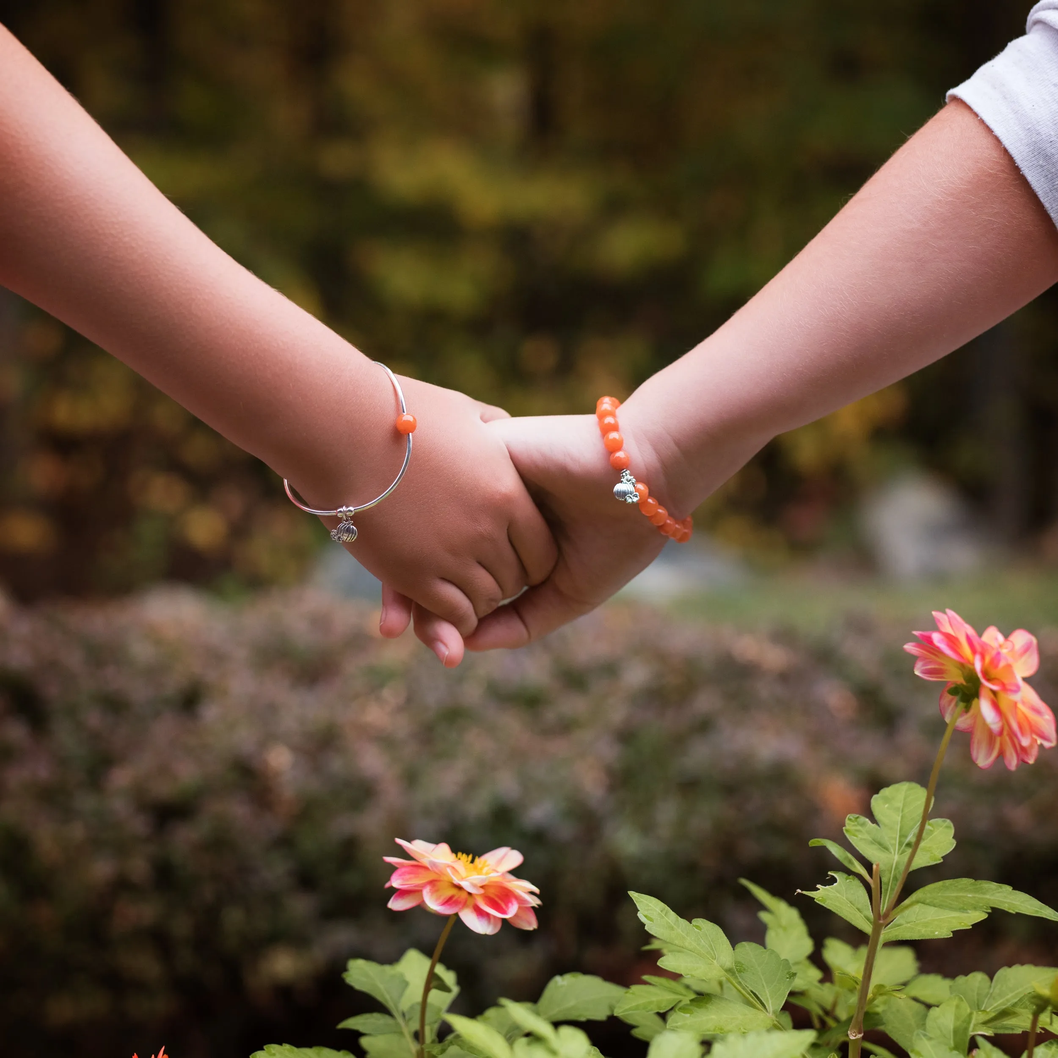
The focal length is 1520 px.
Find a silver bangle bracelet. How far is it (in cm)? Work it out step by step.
Pixel: (350, 510)
Endpoints: (331, 538), (403, 392)
Span in the image = √((403 − 331)² + (538 − 392)²) = 163 px
True span ≈ 5.8 cm
Depth = focal length × true span ÷ span in the image = 1520 × 5.8 ÷ 163 = 54.1 cm
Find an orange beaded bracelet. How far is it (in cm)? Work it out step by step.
Pixel: (629, 481)
Endpoints: (596, 404), (677, 543)
Span in the image = √((677 − 596)² + (543 − 404)²) = 161 px
True span ≈ 5.8 cm
Depth = focal length × true span ÷ span in the image = 1520 × 5.8 ÷ 161 = 54.8 cm
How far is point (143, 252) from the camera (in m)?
0.476
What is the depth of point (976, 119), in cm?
47.9
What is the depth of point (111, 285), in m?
0.474
